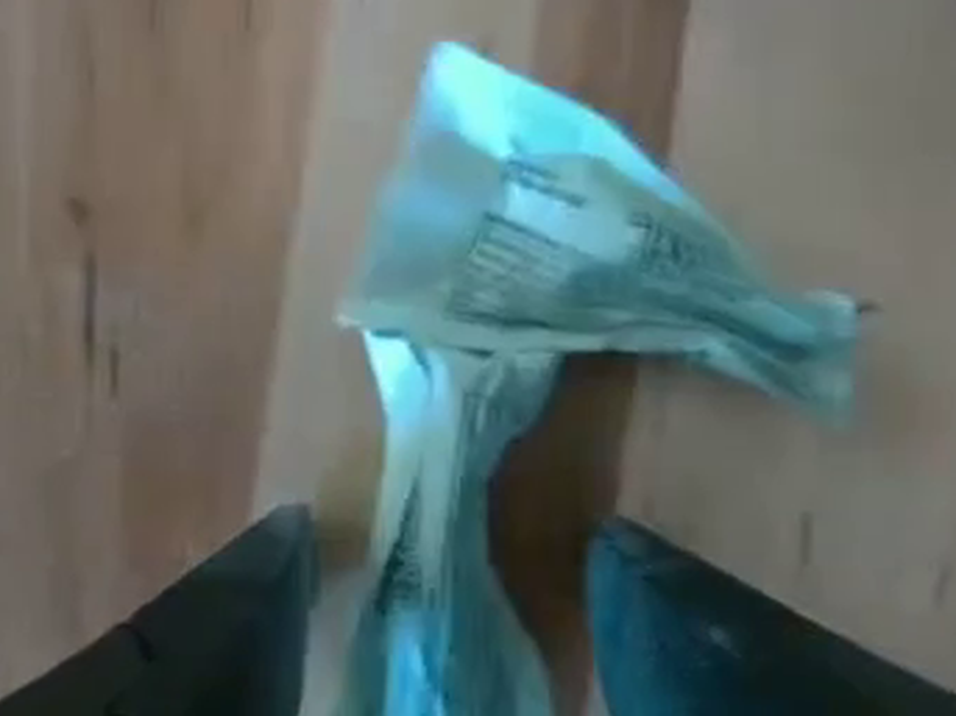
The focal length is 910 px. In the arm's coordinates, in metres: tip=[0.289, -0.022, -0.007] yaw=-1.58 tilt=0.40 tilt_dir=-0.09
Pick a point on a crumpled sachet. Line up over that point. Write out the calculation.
Crumpled sachet: pixel (597, 260)
Where the gripper would land: (460, 565)
Error right in the image ~ 0.015 m
Error up in the image ~ 0.035 m
Image right, in the arm's axes = (cos(yaw), sin(yaw)) = (cos(-1.58), sin(-1.58)) = (-0.009, -1.000)
Image up, in the arm's axes = (-sin(yaw), cos(yaw)) = (1.000, -0.009)
Move = error right * image right + error up * image up = 0.015 * (-0.009, -1.000) + 0.035 * (1.000, -0.009) = (0.035, -0.015) m
Goal = tip + move = (0.289, -0.022) + (0.035, -0.015) = (0.324, -0.037) m
Distance to move = sqrt(0.035**2 + (-0.015)**2) = 0.038 m
Lined up to begin with (within 0.02 m)? 0.038 >= 0.02, so no
